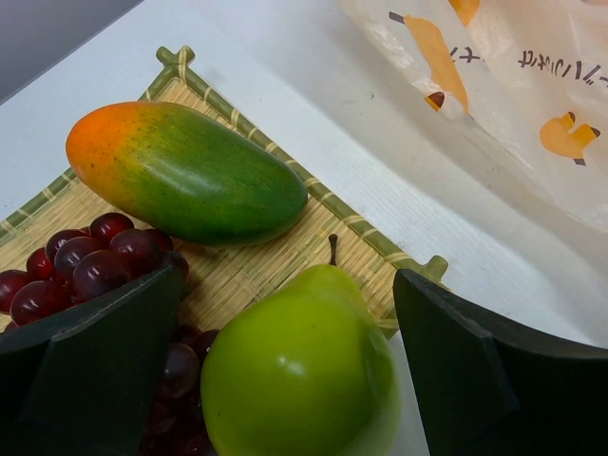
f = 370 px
> On screen, relative to the yellow-green pear-like fruit near x=295, y=371, is the green-orange mango up or down? Return JSON.
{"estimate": "up"}
> The yellow-green pear-like fruit near x=295, y=371 is fixed in place; which horizontal direction should the green-orange mango be shifted to reach it? Return JSON.
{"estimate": "right"}
> Quick check: is the green-orange mango narrow enough for fingers that open to 26 millimeters? Return JSON.
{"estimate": false}
> Is the green-orange mango farther from the camera than the yellow-green pear-like fruit near x=295, y=371? Answer farther if so, closer if not. Return JSON.
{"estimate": "farther"}
